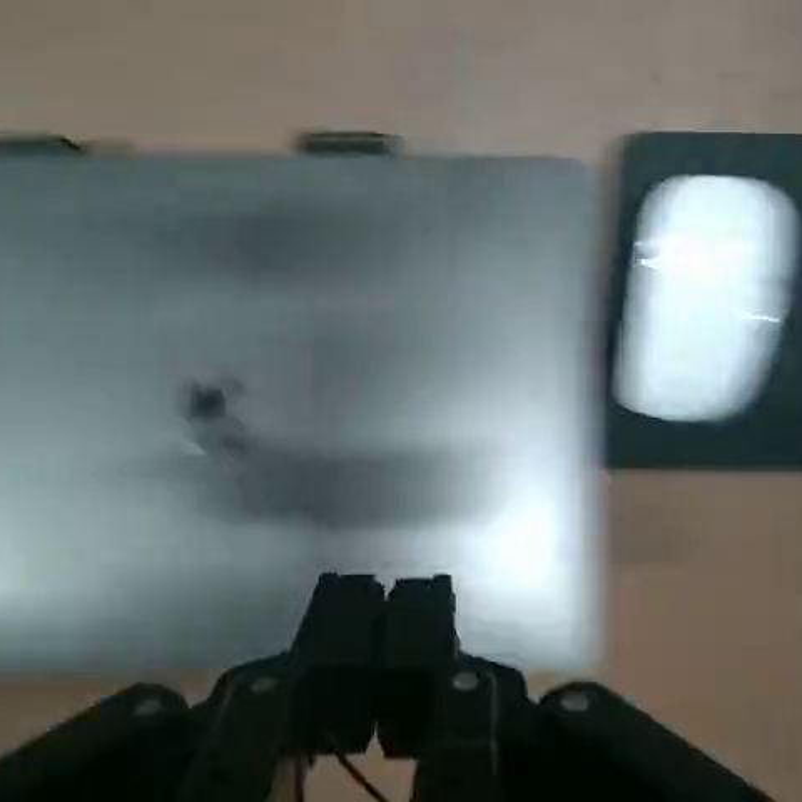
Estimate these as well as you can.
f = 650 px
<question>longest dimension the white mouse
(Unit: mm)</question>
<answer>115 mm</answer>
<question>What depth does the camera see the white mouse at? (Unit: mm)</question>
<answer>295 mm</answer>
<question>Kindly provide the distance between the white mouse @ (705, 299) and the lid @ (223, 403). (Unit: mm)</question>
<answer>218 mm</answer>
<question>From this photo, how wide is the white mouse? (Unit: mm)</question>
<answer>78 mm</answer>
